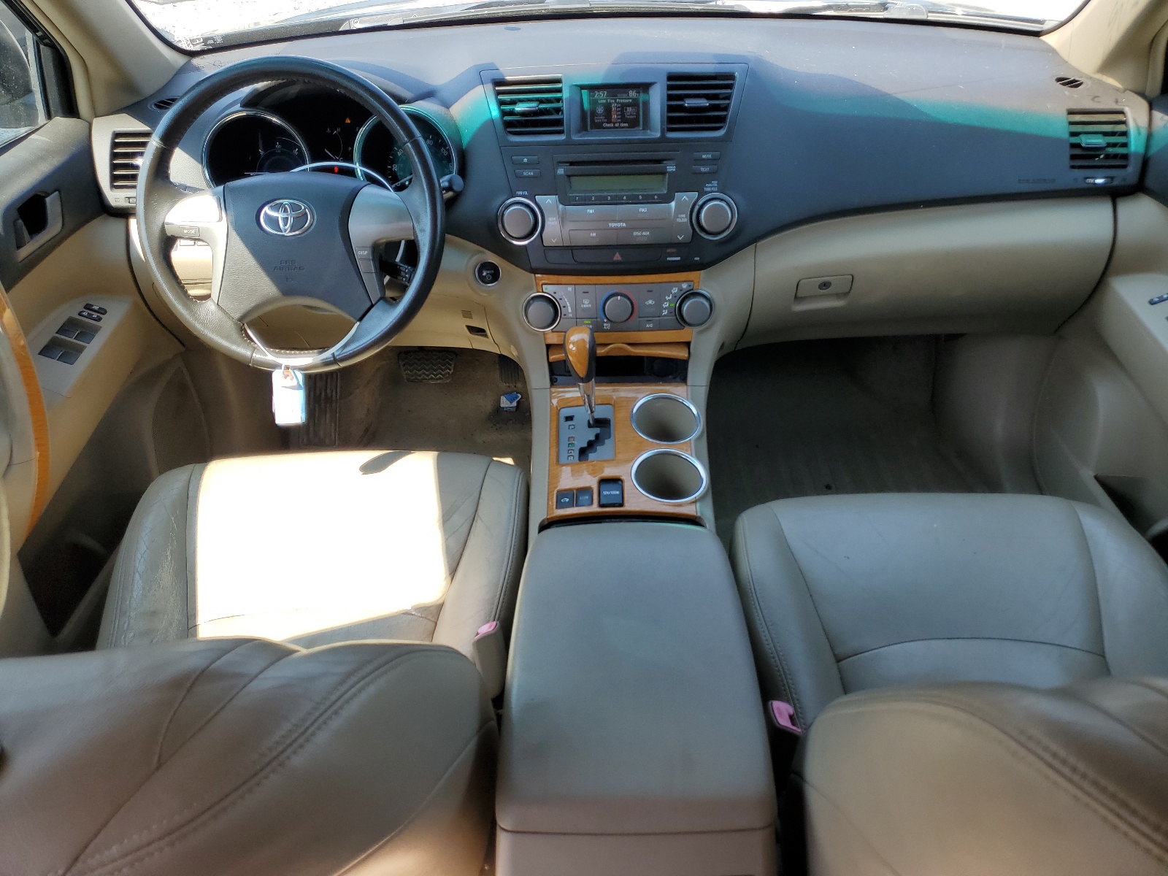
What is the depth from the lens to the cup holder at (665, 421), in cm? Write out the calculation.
Opposite edges: (630, 418), (700, 418)
Actual size across the line of sight ≈ 9.3 cm
Size in pixels = 700 - 630 = 70 px
Focal length ≈ 880 px
Distance from the camera = focal length * actual size / size in pixels = 880 * 9.3 / 70 = 116.9 cm
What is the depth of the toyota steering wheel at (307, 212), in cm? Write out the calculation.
Opposite edges: (288, 54), (288, 369)
Actual size across the line of sight ≈ 39.8 cm
Size in pixels = 369 - 54 = 315 px
Distance from the camera = focal length * actual size / size in pixels = 880 * 39.8 / 315 = 111.2 cm
